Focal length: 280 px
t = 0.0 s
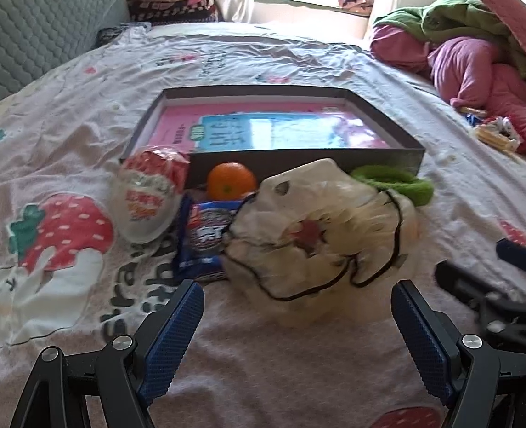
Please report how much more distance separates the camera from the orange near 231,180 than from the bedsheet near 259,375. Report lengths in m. 0.082 m
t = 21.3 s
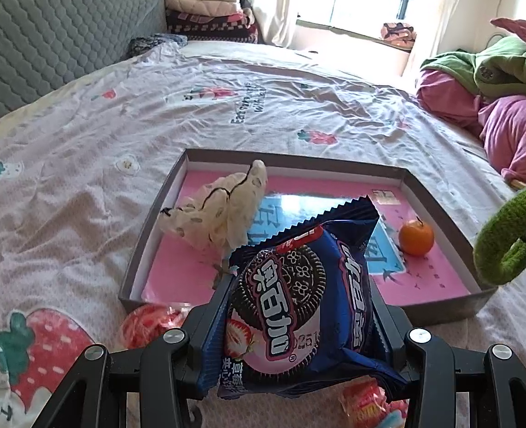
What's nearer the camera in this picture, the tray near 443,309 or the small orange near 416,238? the tray
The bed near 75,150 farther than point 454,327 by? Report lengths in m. 0.153 m
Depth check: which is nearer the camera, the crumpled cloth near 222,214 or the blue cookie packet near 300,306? the blue cookie packet
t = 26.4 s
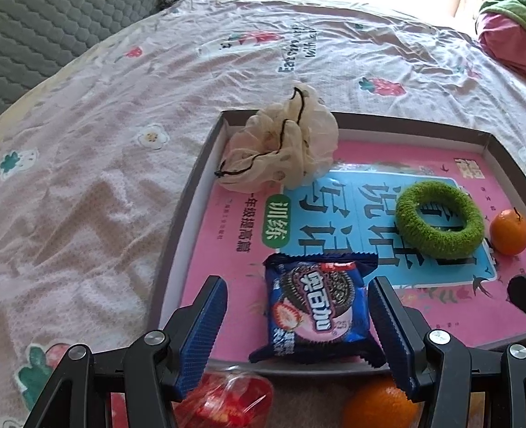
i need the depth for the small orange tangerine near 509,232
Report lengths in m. 0.156 m
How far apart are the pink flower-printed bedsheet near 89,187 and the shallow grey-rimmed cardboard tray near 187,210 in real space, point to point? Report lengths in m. 0.118 m
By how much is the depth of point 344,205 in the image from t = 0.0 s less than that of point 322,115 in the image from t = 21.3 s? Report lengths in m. 0.429 m
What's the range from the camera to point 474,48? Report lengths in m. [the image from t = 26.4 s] 0.502 m
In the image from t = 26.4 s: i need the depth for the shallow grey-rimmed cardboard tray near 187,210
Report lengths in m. 0.194 m
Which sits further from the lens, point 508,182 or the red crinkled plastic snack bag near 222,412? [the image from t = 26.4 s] point 508,182
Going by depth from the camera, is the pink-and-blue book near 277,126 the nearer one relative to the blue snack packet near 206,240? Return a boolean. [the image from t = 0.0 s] false
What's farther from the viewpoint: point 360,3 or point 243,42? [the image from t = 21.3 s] point 360,3
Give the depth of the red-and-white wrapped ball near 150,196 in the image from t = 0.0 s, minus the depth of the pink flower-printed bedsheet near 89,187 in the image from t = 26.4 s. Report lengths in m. -0.049 m
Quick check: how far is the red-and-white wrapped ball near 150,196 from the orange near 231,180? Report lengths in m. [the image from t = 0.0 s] 0.063 m
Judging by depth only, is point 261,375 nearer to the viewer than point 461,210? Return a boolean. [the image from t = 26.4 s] true
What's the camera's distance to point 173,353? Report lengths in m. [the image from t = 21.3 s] 0.072 m
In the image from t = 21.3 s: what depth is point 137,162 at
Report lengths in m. 0.339 m
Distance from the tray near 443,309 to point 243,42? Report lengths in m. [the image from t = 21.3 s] 1.939 m
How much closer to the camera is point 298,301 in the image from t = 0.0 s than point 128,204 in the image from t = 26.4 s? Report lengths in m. 0.087 m
